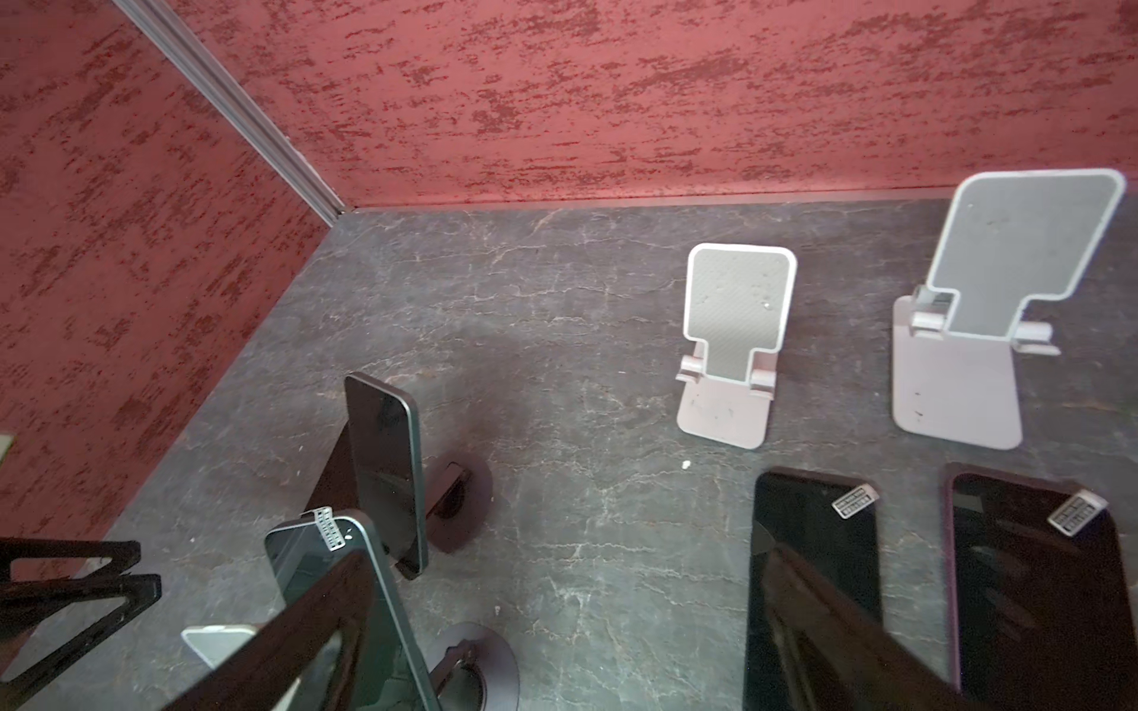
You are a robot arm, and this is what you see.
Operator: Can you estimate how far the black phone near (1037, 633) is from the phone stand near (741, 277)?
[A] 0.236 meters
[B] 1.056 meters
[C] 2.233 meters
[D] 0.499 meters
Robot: [A] 0.236 meters
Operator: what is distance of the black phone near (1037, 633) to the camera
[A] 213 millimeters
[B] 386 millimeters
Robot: [A] 213 millimeters
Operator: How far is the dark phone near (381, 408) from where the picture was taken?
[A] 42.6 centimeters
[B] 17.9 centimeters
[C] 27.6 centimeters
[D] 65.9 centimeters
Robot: [C] 27.6 centimeters
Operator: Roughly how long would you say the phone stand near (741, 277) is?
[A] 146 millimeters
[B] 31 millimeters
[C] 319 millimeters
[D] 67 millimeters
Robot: [A] 146 millimeters
